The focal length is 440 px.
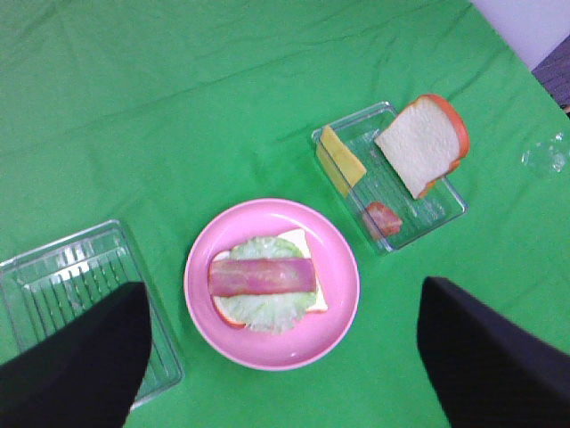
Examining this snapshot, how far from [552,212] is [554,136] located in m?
0.14

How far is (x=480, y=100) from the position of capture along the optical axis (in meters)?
0.74

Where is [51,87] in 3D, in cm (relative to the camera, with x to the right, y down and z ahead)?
(-32.2, -14.8, 61.6)

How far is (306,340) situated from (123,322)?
0.45 m

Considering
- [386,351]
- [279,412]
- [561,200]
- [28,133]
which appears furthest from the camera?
[561,200]

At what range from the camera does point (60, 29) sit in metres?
0.66

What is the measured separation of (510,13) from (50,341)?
95.6 centimetres

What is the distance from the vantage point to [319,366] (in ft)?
1.71

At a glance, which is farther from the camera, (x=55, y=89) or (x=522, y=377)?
(x=55, y=89)

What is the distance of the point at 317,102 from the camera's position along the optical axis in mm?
682

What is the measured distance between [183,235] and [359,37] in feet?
1.49

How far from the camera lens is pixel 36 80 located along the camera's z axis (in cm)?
61.7

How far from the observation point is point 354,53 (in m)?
0.74

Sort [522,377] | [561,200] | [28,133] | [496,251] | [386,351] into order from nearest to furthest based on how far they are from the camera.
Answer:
1. [522,377]
2. [386,351]
3. [28,133]
4. [496,251]
5. [561,200]

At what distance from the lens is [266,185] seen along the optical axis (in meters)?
0.61

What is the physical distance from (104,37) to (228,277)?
41.8cm

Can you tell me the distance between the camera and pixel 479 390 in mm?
90

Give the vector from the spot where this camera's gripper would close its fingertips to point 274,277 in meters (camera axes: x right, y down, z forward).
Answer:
(-0.010, 0.067, 0.401)

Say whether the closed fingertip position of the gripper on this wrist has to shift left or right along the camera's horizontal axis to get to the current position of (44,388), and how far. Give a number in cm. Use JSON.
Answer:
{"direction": "left", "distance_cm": 3.8}

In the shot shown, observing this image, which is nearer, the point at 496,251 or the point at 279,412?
the point at 279,412

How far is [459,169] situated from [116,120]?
0.51m

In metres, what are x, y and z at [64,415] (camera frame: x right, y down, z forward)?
(-0.037, 0.037, 0.075)

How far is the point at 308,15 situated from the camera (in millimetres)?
755

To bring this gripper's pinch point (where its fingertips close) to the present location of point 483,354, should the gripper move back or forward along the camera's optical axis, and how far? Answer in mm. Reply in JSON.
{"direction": "back", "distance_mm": 32}

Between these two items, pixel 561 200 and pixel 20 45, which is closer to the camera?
pixel 20 45

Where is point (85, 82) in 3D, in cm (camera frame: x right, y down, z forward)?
(-27.9, -15.9, 62.8)

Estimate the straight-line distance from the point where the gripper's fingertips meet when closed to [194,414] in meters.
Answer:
0.42
